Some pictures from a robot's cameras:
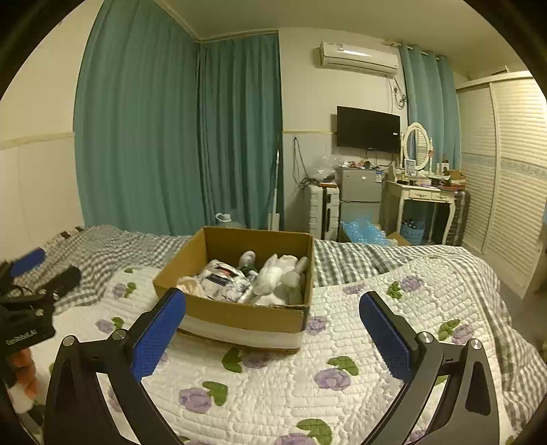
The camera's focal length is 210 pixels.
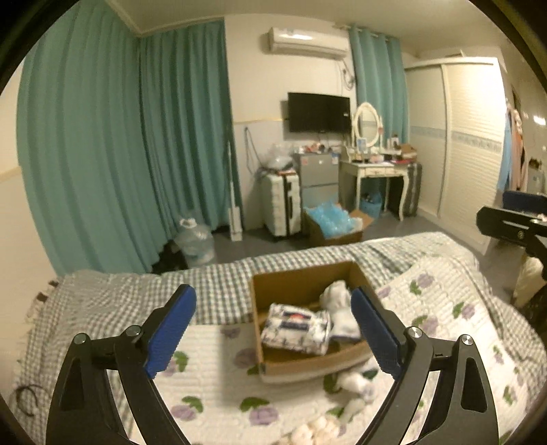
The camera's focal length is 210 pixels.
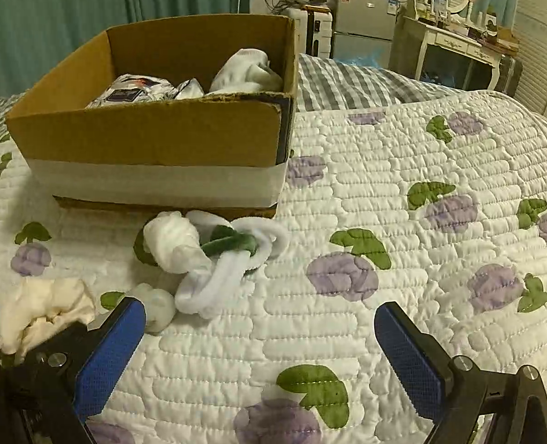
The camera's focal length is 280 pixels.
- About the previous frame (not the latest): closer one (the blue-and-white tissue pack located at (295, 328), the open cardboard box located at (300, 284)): the blue-and-white tissue pack
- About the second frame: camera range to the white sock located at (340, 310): 36.8 cm
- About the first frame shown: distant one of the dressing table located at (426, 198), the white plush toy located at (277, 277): the dressing table
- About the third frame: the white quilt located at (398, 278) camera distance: 18.4 cm
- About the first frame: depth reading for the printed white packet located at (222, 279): 33.3 cm
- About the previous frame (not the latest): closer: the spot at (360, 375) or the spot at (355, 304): the spot at (355, 304)
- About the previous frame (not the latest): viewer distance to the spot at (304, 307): 44.1 cm
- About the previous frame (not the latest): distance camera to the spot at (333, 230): 159.3 cm
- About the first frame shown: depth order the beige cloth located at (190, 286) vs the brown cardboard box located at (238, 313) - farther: the beige cloth
